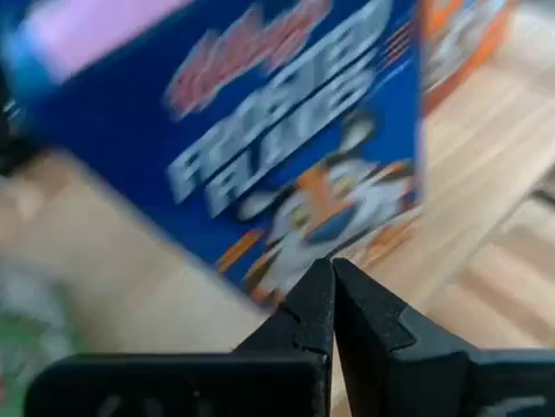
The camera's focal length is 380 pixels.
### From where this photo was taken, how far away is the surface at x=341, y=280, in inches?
3.4in

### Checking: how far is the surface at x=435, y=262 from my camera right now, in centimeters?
14.3cm

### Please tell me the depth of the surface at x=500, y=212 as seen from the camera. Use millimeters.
145mm

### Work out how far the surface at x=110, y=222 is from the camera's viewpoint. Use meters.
0.205m

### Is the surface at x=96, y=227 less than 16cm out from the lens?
nope

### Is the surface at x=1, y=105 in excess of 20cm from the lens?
yep

